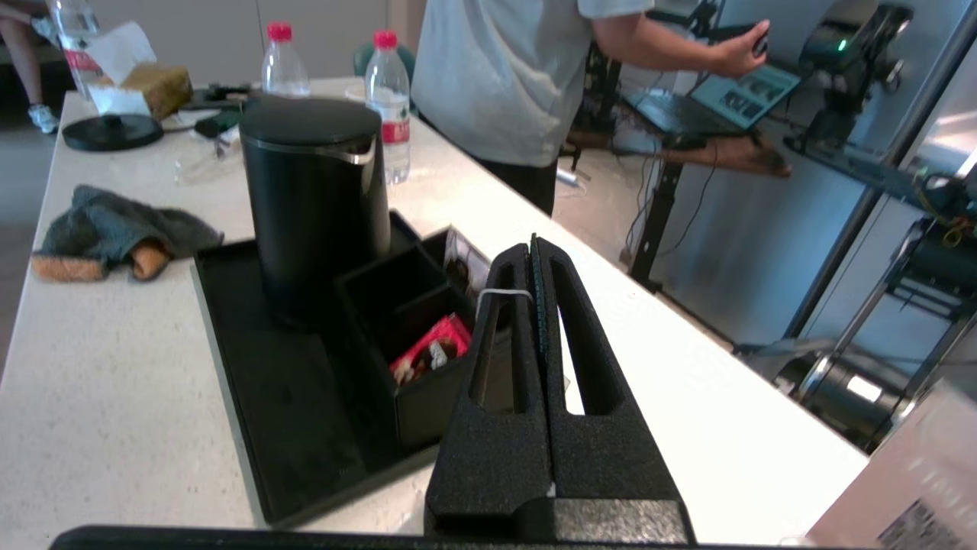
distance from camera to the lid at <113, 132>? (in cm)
Approximately 79 cm.

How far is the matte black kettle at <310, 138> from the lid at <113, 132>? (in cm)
I get 64 cm.

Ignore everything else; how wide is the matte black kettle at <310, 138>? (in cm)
roughly 12 cm

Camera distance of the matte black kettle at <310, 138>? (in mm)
About 385 mm.

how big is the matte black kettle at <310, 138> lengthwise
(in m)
around 0.20 m

